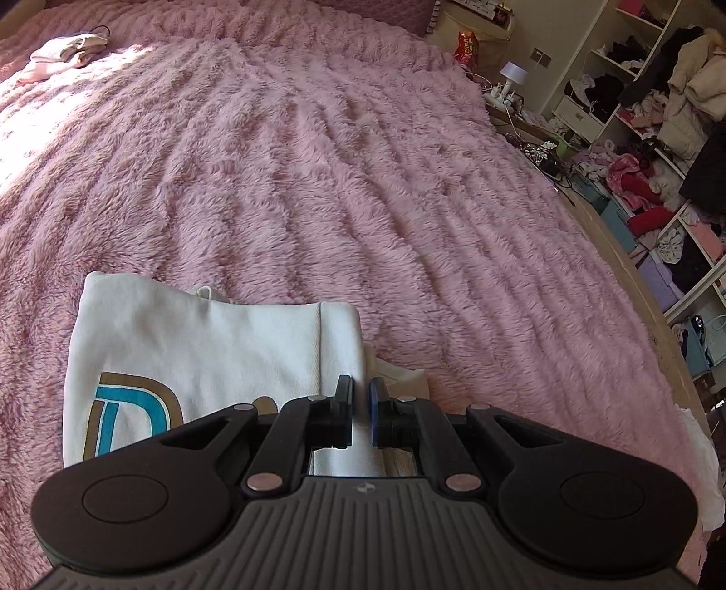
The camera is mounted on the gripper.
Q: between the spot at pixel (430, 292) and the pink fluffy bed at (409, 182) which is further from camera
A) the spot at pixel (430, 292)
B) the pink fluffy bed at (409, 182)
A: B
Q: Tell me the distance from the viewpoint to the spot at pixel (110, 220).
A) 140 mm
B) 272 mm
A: B
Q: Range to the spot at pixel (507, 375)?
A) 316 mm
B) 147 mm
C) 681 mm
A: A
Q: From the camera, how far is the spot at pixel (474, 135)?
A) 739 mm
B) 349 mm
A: A
